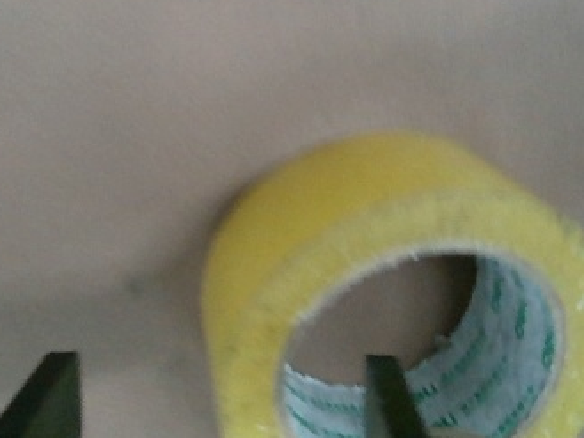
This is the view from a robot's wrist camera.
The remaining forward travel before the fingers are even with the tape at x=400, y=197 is 0.006 m.
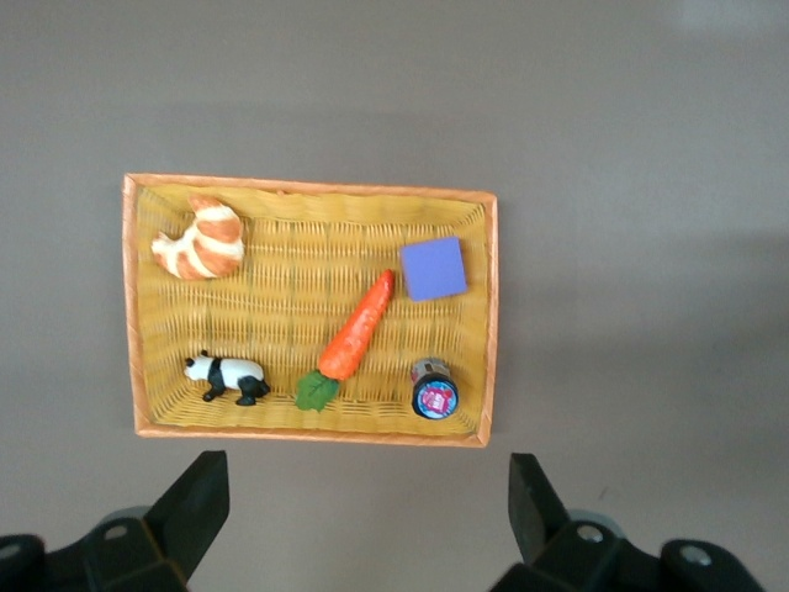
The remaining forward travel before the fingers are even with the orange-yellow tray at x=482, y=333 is 0.367 m.
